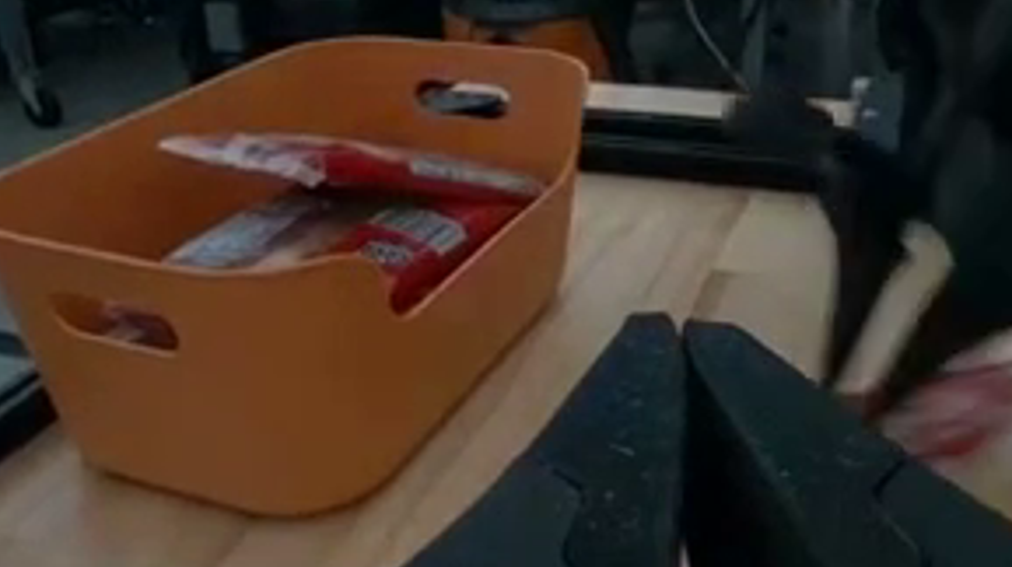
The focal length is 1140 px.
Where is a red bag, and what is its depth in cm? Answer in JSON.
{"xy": [320, 162], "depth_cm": 50.8}
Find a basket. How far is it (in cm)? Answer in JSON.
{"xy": [267, 414], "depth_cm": 42.6}
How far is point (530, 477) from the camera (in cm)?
7.2
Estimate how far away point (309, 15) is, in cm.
350.1
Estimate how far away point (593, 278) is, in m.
0.656
